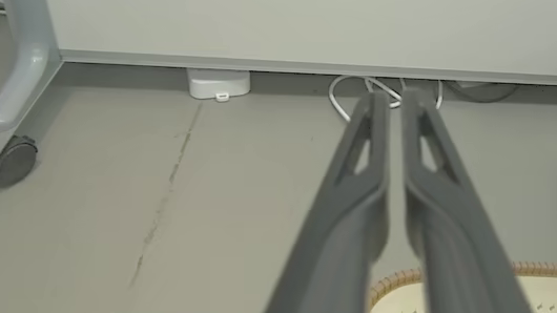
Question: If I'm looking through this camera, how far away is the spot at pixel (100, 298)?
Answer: 63.3 cm

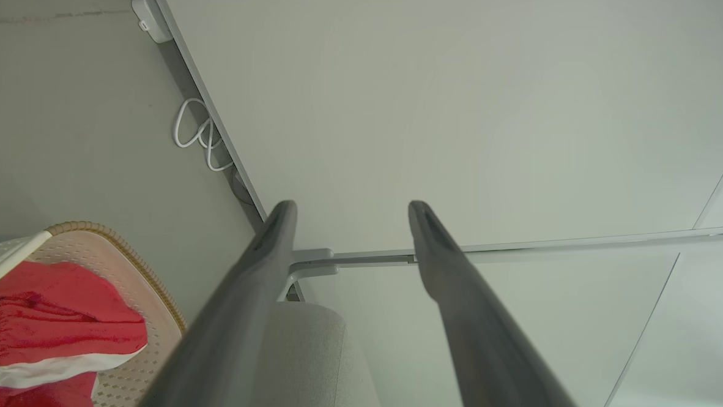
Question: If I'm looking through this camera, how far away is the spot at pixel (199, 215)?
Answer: 73.6 cm

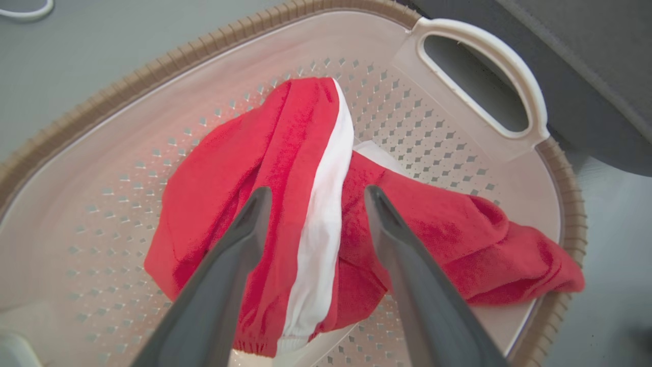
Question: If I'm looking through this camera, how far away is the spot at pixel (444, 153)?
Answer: 21.3 cm

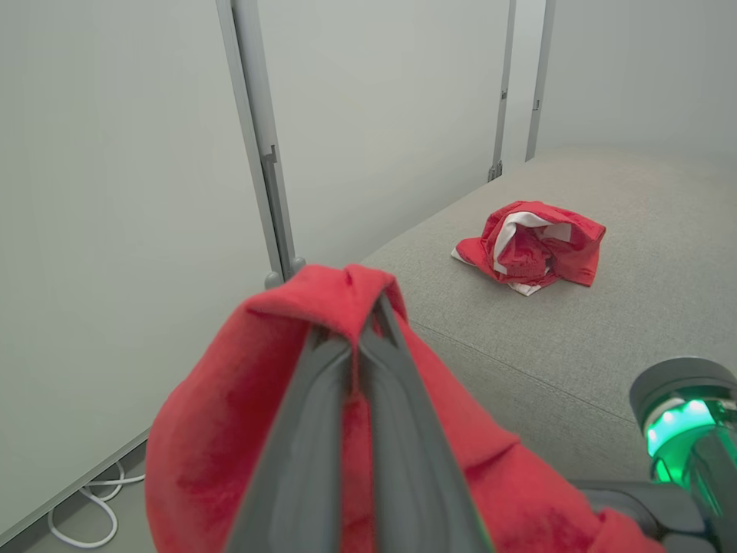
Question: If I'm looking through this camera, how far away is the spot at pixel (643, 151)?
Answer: 105.7 cm

